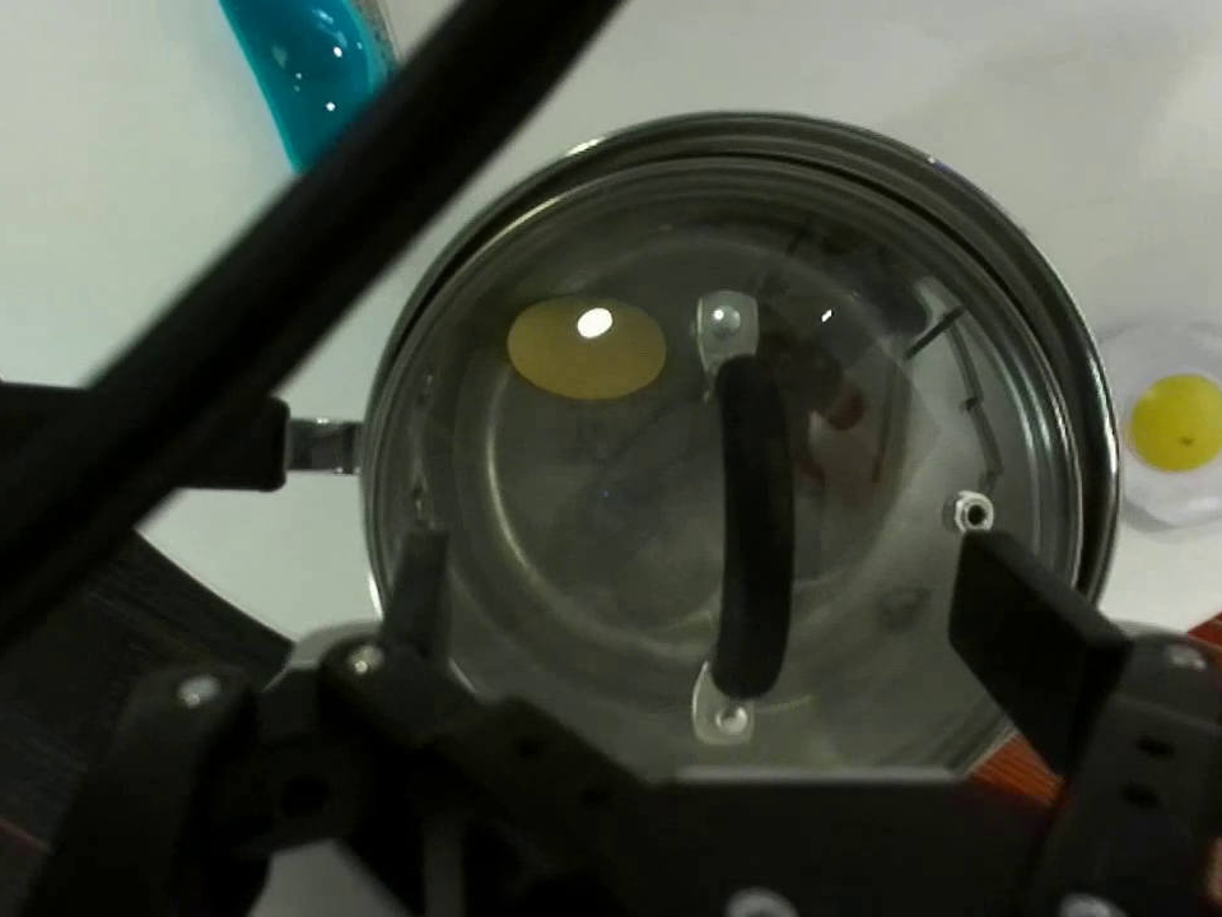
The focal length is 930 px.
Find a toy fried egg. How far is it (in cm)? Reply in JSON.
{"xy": [1184, 420], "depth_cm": 30.0}
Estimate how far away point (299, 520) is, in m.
0.338
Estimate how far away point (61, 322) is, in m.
0.339
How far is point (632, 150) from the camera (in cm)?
22.7
